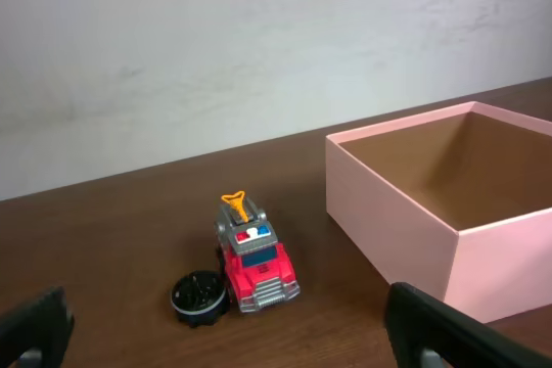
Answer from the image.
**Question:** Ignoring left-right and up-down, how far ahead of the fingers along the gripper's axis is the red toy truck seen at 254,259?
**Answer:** 6.2 inches.

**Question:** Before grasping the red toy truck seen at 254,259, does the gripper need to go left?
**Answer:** Nope.

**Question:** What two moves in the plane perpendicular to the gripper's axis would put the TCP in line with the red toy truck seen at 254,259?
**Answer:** Right: 0.8 inches, down: 4.4 inches.

